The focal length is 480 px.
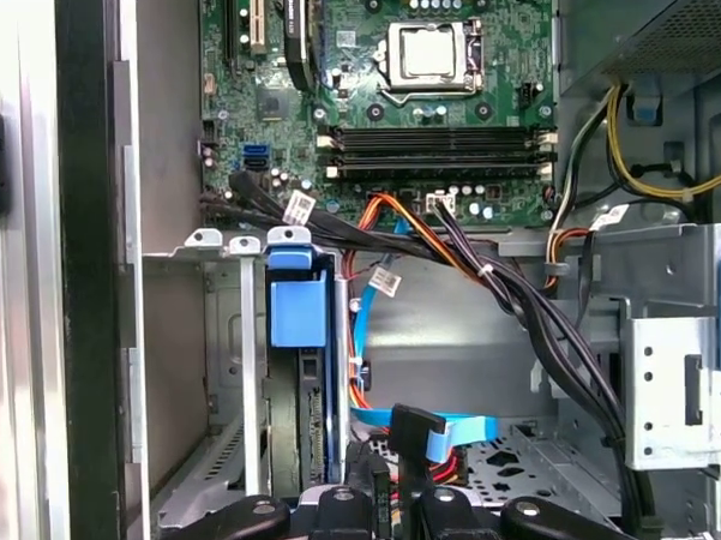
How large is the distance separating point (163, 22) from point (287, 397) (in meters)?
0.216

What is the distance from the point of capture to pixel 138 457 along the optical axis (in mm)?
177

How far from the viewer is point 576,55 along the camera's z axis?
1.037ft

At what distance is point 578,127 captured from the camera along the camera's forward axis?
0.341 metres

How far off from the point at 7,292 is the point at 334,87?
281 millimetres

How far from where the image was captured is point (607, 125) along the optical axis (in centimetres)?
31.4

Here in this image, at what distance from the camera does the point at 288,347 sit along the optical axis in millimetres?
189

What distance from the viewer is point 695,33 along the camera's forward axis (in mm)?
251

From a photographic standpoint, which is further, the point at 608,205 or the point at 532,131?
the point at 608,205

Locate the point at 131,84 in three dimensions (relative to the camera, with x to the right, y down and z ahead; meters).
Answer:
(-0.086, -0.070, 0.177)

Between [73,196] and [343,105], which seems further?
[343,105]

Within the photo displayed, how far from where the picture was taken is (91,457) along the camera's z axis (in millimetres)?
171

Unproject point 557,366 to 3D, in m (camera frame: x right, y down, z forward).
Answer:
(0.095, 0.047, 0.228)

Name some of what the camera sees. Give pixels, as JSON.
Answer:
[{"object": "blue flat cable", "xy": [452, 431]}]

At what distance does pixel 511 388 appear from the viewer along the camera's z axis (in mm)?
349

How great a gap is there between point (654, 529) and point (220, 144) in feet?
1.041
